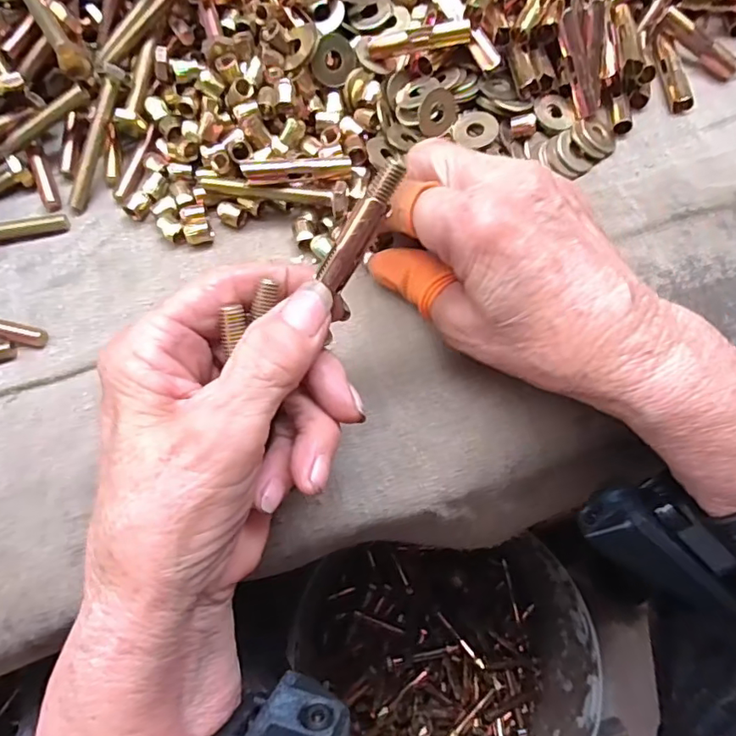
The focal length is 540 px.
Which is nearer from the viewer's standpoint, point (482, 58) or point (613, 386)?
point (613, 386)

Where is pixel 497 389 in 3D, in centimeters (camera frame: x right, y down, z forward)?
(5.3, 0.9, 22.1)

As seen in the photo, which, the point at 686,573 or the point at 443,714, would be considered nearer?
the point at 686,573

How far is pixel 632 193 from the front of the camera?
0.25 metres

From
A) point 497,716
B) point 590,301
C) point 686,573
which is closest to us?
point 590,301

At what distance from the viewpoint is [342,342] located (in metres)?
0.23

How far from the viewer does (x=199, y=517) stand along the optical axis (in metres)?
0.14

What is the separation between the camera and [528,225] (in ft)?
0.57

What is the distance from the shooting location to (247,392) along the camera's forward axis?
148mm

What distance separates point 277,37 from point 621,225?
178 mm

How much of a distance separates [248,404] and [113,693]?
8.7 cm

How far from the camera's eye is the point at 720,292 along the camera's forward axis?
236 mm

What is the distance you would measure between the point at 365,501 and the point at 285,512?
0.03 meters

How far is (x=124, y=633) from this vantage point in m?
0.15

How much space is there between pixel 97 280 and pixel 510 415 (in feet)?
0.62

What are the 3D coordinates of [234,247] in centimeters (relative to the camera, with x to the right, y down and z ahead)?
(-6.1, -5.5, 24.7)

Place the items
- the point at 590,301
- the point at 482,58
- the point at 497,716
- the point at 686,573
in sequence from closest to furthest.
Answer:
1. the point at 590,301
2. the point at 686,573
3. the point at 482,58
4. the point at 497,716

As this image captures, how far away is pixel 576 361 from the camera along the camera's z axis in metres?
0.18

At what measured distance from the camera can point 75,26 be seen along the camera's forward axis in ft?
0.79

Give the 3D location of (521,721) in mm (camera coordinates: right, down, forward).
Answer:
(145, 332, 510)

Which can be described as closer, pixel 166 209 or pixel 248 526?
pixel 248 526

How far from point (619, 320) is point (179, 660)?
0.17 meters

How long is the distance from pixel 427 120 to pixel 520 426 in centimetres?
14.9
